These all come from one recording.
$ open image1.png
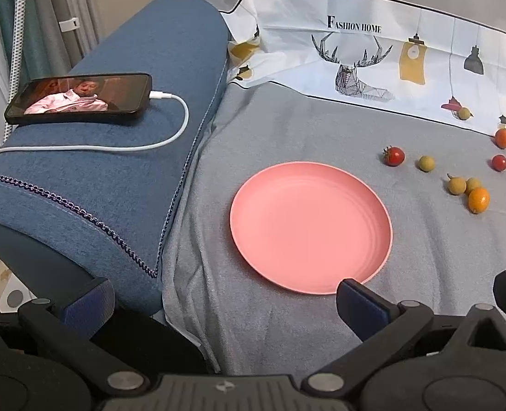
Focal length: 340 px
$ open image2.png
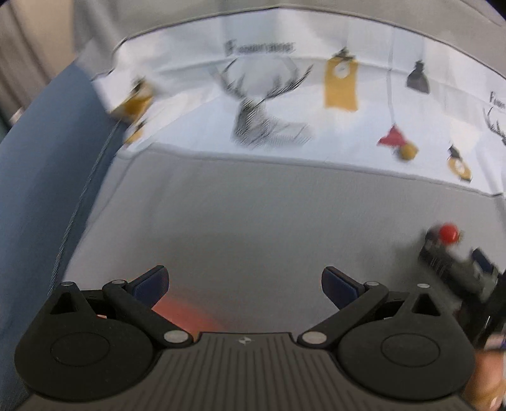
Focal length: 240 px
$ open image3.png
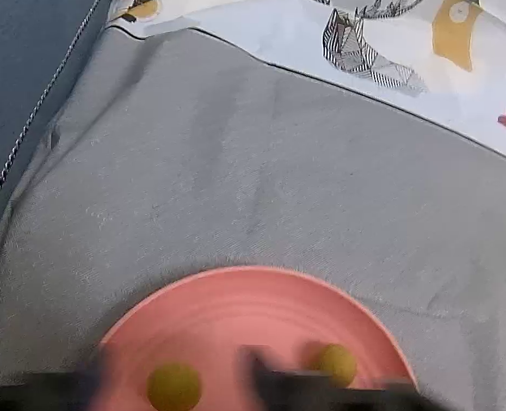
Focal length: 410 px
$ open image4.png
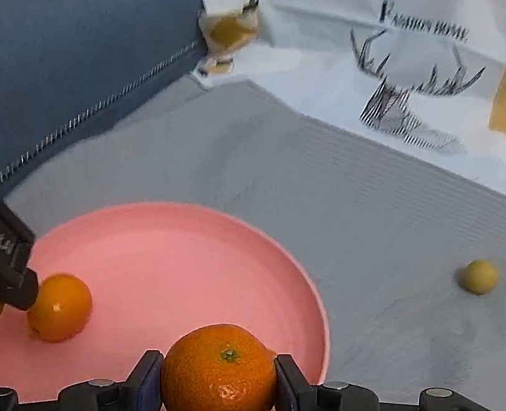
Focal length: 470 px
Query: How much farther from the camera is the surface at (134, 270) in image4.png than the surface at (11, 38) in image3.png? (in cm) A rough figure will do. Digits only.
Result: 11
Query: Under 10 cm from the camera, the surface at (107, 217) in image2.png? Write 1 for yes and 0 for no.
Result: 0
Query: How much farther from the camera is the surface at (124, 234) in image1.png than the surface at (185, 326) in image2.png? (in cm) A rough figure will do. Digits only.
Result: 7
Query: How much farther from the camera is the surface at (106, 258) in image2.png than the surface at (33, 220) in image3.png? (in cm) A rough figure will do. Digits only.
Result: 6
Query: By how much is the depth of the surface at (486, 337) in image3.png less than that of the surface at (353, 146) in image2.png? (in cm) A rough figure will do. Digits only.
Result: 6
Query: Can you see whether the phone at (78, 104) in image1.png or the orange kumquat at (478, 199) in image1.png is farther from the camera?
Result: orange kumquat
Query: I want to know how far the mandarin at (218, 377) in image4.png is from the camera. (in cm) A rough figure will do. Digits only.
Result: 12
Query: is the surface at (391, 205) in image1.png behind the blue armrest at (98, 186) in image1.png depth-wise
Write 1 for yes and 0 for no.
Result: 1
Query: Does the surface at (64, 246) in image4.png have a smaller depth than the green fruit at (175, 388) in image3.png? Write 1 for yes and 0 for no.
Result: 0
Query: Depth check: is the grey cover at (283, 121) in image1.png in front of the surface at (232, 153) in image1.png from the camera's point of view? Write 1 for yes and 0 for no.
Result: 0
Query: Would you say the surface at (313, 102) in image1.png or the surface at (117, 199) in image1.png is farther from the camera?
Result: surface at (313, 102) in image1.png
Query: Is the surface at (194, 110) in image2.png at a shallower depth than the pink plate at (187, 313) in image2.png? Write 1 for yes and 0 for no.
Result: 0
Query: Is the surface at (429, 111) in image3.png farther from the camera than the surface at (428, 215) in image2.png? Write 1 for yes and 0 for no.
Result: 1
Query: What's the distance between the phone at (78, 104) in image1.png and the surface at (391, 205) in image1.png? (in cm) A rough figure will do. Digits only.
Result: 42
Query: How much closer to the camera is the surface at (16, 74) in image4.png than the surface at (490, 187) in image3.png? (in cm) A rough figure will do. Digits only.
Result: 5
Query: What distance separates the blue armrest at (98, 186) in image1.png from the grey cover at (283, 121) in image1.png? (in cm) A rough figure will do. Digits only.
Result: 36
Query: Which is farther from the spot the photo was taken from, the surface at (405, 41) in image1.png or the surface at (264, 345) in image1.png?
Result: surface at (405, 41) in image1.png
